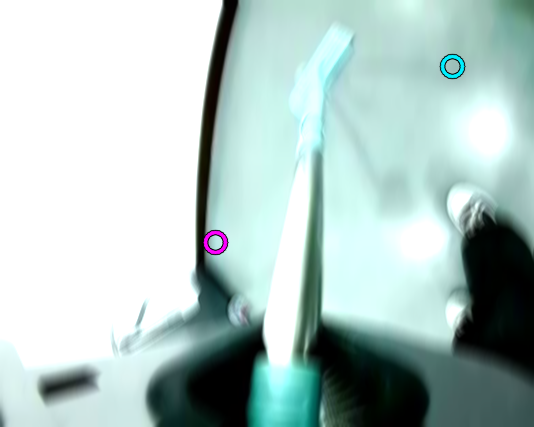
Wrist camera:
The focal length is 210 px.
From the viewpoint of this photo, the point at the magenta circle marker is 187.3 cm away.
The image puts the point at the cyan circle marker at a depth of 41.7 cm.
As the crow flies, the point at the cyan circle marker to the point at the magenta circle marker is 194.7 cm.
